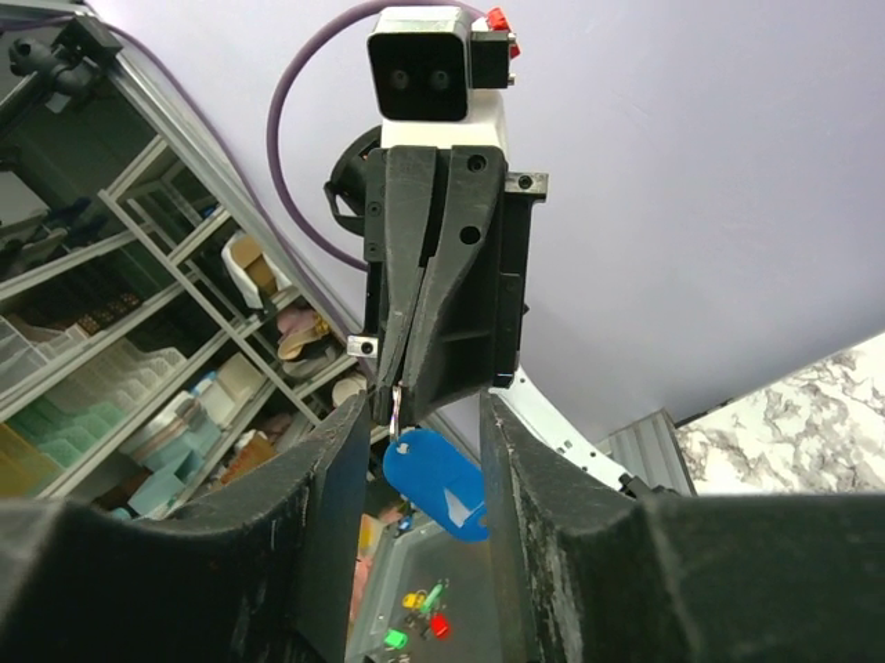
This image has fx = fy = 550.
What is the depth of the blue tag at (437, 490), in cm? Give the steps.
True span ≈ 1.9 cm
Endpoints: (422, 509), (465, 459)
Apparent span = √((465 − 422)² + (509 − 459)²) = 66 px
Depth = focal length × true span / apparent span = 550 × 1.9 / 66 = 15.8 cm
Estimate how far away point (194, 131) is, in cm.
69.0
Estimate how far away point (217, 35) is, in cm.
64.2
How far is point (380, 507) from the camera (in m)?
2.52
